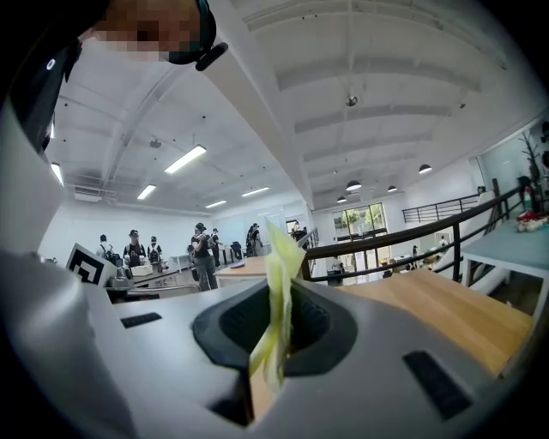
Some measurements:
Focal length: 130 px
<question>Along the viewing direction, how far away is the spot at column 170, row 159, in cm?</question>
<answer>284.4 centimeters</answer>
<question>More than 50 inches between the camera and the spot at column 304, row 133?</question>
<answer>yes</answer>
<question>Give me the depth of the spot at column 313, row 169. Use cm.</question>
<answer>485.3 centimeters</answer>
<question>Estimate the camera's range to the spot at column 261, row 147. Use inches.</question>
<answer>138.3 inches</answer>
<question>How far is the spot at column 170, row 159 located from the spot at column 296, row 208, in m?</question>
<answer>4.888 meters</answer>
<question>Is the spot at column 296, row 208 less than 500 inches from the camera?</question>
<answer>yes</answer>
